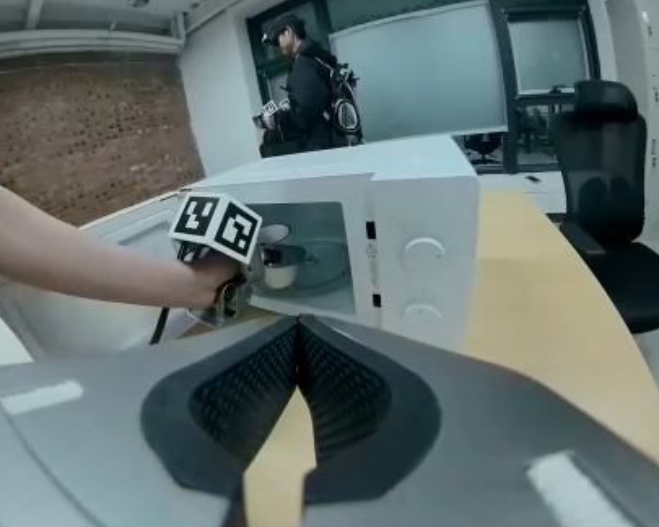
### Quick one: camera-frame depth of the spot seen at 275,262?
1.2 ft

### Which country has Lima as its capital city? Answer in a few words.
Peru

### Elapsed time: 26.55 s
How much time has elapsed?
The elapsed time is 26.55 s.

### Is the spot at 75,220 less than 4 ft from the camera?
no

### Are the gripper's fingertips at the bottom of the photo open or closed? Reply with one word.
Closed

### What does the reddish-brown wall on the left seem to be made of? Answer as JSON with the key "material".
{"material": "brick"}

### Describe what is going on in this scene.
A white microwave stands on a light-coloured table with its door open, and an arm with a device carrying black-and-white markers is reaching towards it. Behind it, a person in dark clothes with a cap and a backpack stands near a window. A black office chair is on the right.

